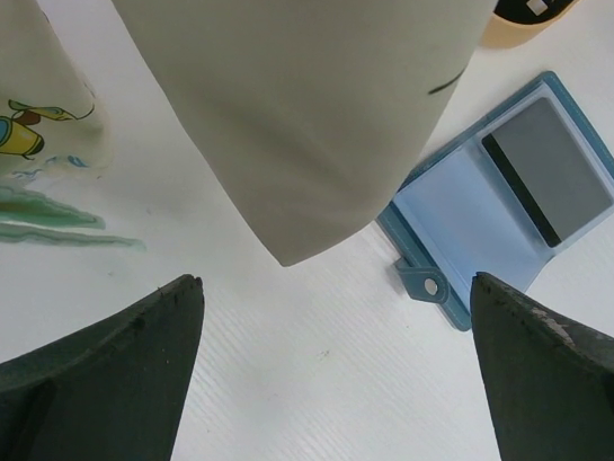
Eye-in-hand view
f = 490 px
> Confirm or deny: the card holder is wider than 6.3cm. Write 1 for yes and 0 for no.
1
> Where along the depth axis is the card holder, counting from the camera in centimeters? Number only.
31.3
